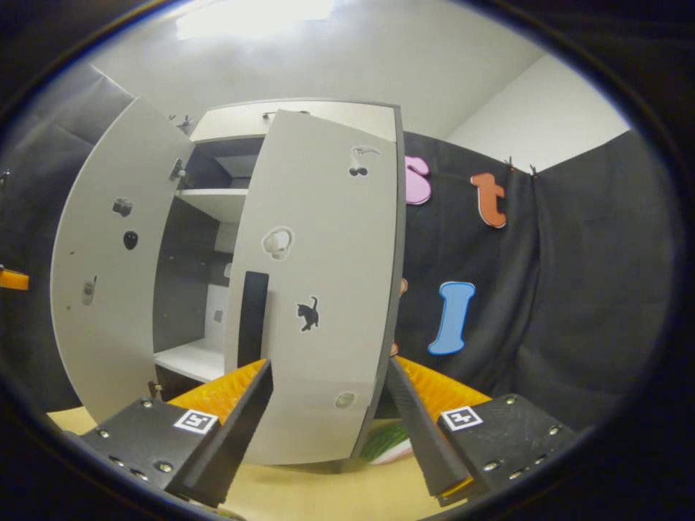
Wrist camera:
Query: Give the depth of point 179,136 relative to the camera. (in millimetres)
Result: 344mm
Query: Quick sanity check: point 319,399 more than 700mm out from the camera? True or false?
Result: False
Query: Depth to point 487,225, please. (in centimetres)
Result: 82cm
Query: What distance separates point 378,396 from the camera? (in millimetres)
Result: 365mm
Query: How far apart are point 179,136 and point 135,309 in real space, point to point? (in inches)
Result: 17in
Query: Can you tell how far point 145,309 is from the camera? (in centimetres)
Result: 33cm
